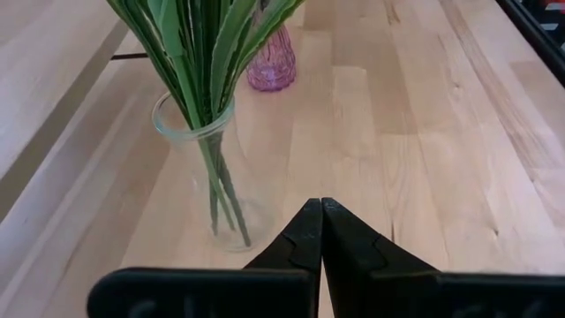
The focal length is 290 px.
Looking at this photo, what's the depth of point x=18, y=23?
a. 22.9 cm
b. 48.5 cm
a.
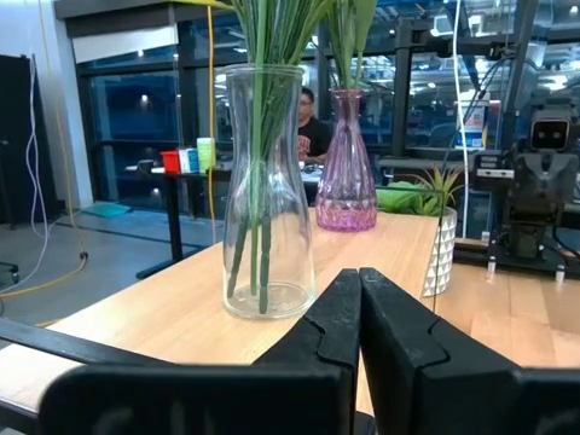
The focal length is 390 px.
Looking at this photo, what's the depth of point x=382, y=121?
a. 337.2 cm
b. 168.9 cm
a.
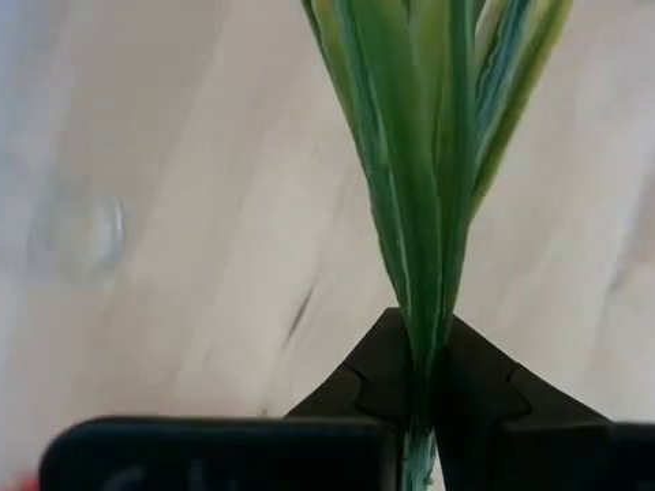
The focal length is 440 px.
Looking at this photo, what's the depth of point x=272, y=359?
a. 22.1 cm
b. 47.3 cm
a.
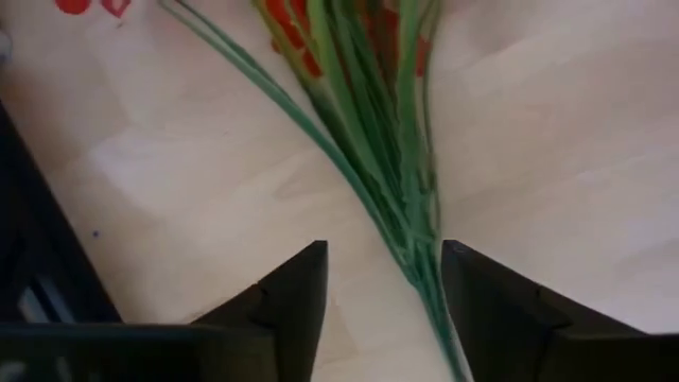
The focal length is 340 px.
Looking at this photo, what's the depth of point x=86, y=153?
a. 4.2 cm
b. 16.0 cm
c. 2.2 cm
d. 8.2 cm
b.
